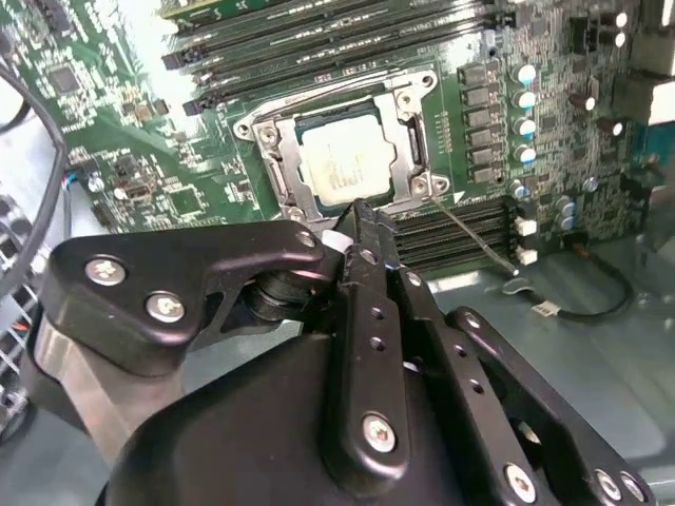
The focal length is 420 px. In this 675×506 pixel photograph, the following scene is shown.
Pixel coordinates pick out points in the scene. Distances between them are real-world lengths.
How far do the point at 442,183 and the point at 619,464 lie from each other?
0.167m

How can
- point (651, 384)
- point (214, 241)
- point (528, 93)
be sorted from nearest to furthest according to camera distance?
point (214, 241) → point (651, 384) → point (528, 93)

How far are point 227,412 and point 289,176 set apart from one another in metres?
0.169

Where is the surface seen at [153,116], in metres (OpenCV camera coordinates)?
(-0.091, -0.067, 0.207)

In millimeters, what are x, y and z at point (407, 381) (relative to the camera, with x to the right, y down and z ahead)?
(15, 27, 88)

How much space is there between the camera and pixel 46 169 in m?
0.233

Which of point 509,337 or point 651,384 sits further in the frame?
point 509,337

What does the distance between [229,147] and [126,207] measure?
0.070 meters

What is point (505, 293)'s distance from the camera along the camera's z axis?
0.794ft

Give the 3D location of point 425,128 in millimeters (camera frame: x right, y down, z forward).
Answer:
(46, -63, 213)

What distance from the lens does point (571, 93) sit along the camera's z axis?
20.5 centimetres

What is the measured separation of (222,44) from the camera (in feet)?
0.617

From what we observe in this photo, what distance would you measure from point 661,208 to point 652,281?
4.0 cm

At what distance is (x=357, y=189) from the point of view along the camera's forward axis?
22.2cm

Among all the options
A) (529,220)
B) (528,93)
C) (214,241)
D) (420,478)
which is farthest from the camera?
(529,220)

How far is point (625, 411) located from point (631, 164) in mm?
133

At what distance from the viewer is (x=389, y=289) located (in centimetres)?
12.1

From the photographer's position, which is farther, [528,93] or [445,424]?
[528,93]

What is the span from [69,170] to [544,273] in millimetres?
265

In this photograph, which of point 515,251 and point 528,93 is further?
point 515,251

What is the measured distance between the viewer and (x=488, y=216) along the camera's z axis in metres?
0.239

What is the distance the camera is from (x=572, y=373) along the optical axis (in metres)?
0.189

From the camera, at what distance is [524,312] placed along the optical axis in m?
0.228
